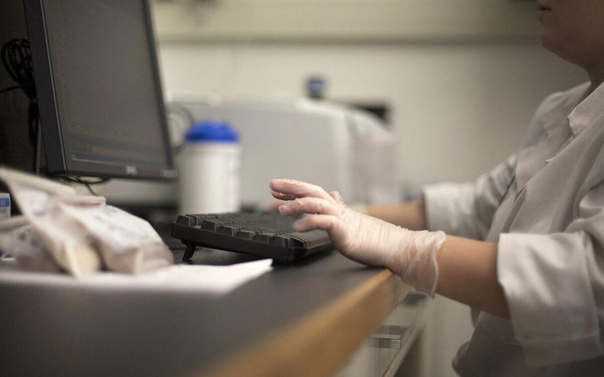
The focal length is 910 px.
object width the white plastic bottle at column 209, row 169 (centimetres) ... 10.4
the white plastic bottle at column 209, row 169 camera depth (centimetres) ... 154.5
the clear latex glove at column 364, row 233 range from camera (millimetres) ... 998
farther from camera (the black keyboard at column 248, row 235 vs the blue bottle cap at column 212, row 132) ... blue bottle cap
